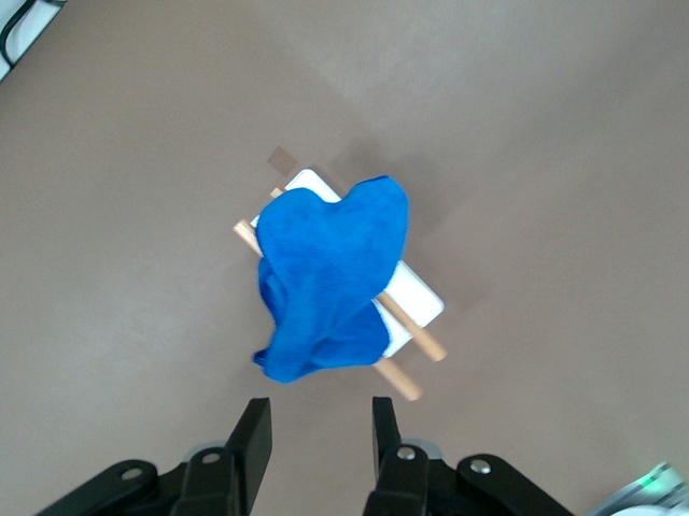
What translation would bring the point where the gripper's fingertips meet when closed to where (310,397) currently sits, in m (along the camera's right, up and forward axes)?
(-0.039, -0.117, 0.389)

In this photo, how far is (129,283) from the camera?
52.3 cm

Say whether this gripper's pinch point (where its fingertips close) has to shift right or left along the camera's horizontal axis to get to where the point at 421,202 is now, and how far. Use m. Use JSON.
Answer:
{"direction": "right", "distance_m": 0.097}

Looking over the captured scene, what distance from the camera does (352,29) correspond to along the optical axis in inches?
17.87

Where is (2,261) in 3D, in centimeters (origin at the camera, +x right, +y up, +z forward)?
(-43.3, 0.1, 52.0)

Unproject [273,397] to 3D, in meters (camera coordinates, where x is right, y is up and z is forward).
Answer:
(-0.098, -0.179, 0.554)

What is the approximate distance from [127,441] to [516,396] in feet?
1.748

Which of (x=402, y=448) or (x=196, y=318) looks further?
(x=196, y=318)

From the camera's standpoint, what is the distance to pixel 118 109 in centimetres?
47.6

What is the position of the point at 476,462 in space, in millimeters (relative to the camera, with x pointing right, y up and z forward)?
(34, -53, 109)

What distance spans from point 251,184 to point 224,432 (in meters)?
0.338

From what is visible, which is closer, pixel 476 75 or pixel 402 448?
pixel 402 448

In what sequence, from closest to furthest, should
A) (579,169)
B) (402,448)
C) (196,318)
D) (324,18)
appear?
(402,448) → (324,18) → (579,169) → (196,318)

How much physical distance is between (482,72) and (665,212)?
276 mm

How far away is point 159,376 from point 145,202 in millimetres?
230

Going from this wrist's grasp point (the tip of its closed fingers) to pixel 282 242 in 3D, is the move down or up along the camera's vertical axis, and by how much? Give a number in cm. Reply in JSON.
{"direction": "up", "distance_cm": 7.9}

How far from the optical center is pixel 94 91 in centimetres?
47.3

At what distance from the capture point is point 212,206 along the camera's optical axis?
50.0 centimetres

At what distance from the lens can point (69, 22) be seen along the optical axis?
1.499 ft

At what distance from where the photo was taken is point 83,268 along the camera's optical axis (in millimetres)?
520

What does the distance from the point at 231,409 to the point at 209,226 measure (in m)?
0.248

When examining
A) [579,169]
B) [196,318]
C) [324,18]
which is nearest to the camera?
[324,18]

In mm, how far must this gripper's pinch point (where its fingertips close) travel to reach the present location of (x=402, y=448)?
53

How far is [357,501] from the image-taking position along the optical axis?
23.15 inches

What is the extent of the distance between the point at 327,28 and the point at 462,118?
0.179 metres

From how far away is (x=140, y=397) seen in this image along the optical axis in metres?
0.558
